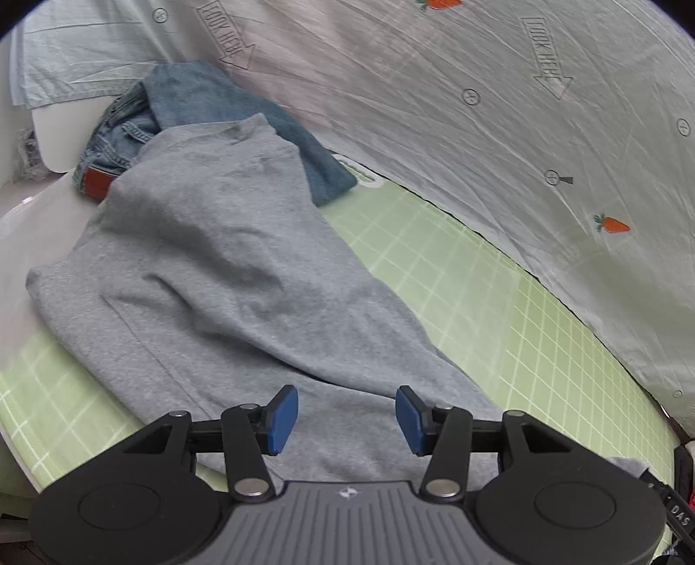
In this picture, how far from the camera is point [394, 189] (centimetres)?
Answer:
49.7 centimetres.
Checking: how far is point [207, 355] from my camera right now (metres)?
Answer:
0.238 metres.
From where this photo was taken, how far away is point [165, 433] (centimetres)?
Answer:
8.4 centimetres.
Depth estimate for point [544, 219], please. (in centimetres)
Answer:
47.8 centimetres.
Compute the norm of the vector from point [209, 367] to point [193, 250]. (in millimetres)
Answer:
98 millimetres.
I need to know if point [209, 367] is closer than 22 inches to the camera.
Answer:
Yes.
